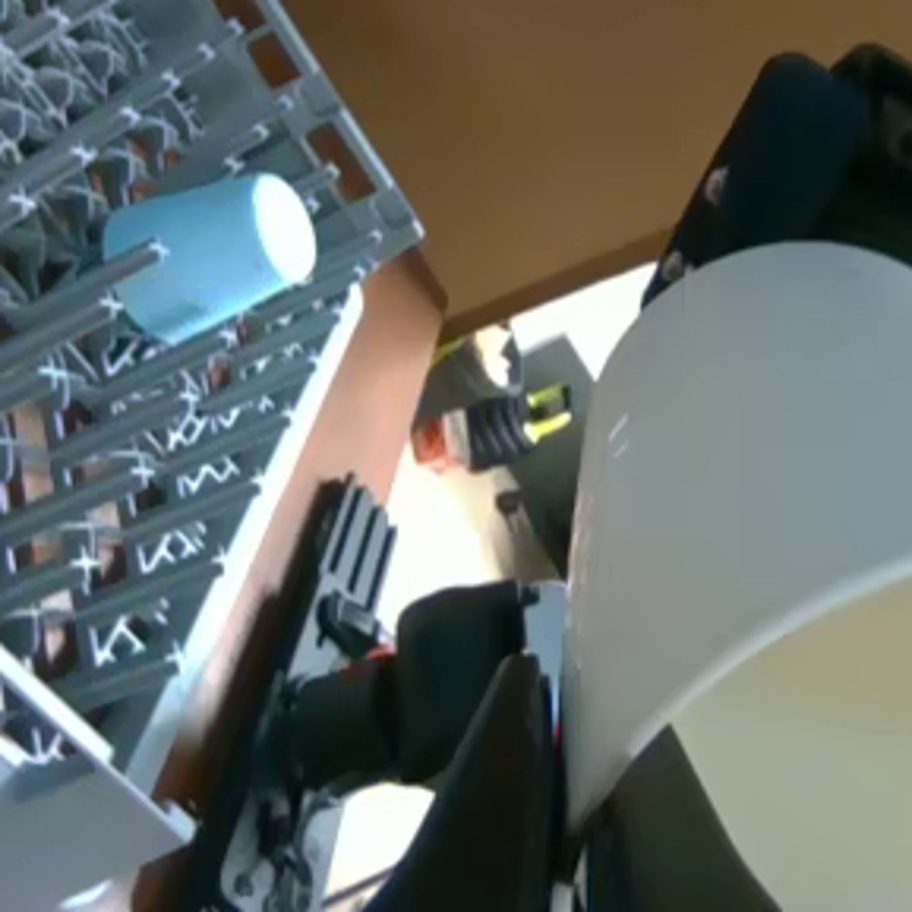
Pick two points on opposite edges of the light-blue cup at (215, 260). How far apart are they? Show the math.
Actual size ≈ 6.7 cm
Edges: (187, 189), (236, 312)
Size in the image = √((236 - 187)² + (312 - 189)²) = 132 px
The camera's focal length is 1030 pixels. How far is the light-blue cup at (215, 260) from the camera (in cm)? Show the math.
Distance = focal length × actual size / size in the image = 1030 × 6.7 / 132 = 52.3 cm
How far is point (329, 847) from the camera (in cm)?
51.4
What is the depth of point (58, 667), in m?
0.440
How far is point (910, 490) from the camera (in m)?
0.075
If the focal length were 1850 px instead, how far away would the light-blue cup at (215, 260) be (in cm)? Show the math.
Distance = focal length × actual size / size in the image = 1850 × 6.7 / 132 = 93.9 cm
